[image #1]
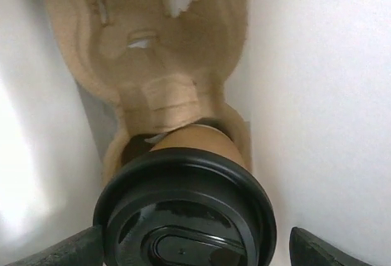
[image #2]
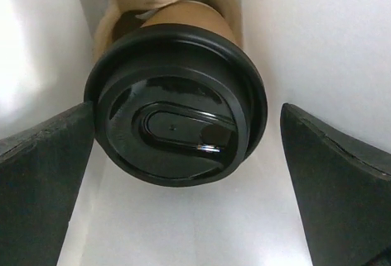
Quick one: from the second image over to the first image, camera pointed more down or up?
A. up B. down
A
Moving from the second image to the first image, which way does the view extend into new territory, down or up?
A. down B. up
B
